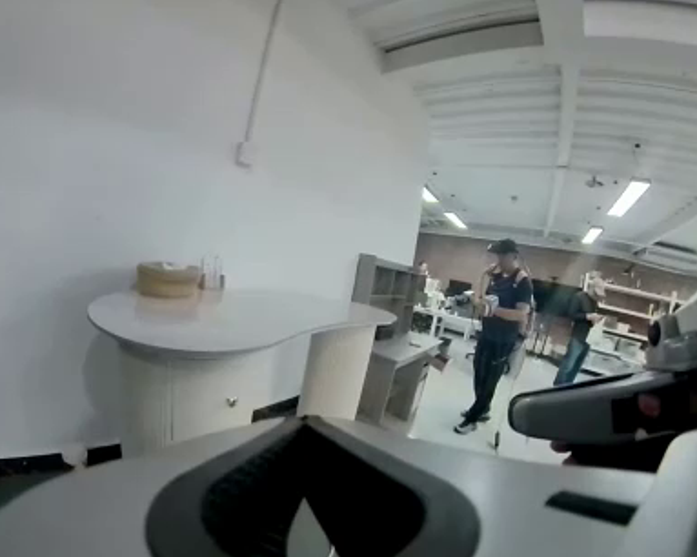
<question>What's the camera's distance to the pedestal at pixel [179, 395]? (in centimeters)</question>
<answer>about 49.0 centimeters</answer>
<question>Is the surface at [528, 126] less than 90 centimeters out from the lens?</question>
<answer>no</answer>
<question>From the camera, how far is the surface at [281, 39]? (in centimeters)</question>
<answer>about 96.6 centimeters</answer>
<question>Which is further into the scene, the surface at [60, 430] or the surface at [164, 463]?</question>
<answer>the surface at [60, 430]</answer>
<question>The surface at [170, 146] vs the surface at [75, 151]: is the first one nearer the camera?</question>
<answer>no</answer>
